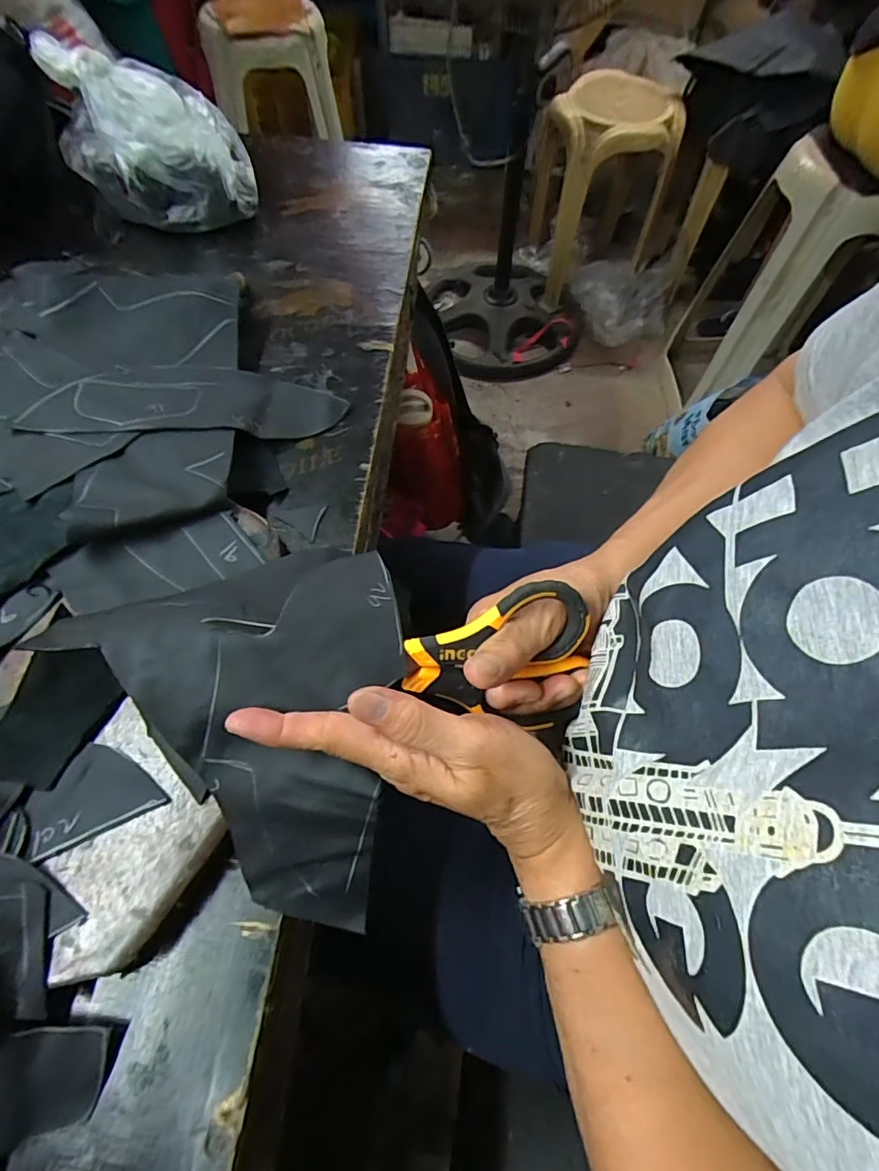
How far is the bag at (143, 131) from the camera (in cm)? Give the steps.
Edges: (34, 32), (236, 224)
Real span ~ 26.4 cm
Span in the image = sqrt((236 - 34)**2 + (224 - 32)**2) = 279 px
Focal length ~ 530 px
Depth = focal length * real span / span in the image = 530 * 26.4 / 279 = 50.2 cm
